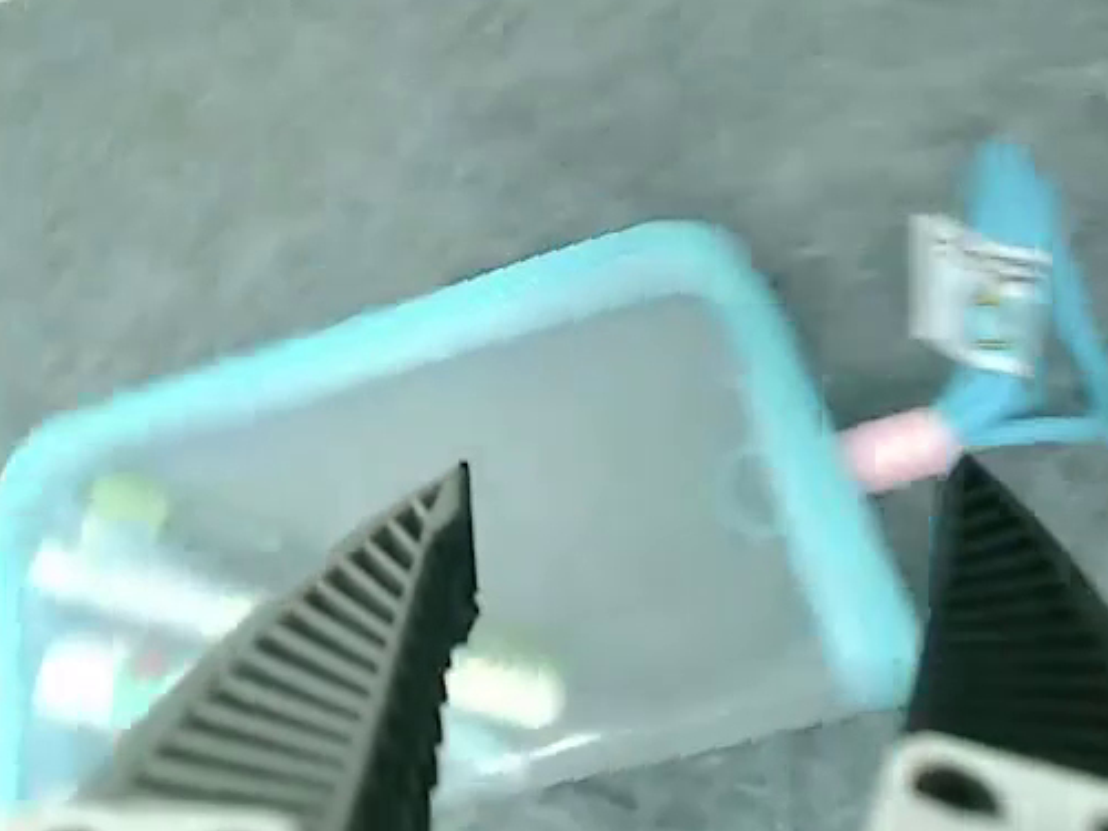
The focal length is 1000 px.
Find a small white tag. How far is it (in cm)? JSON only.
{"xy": [980, 289], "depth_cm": 24.0}
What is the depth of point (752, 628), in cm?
22.8
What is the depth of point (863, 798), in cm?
21.4
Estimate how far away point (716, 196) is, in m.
0.26
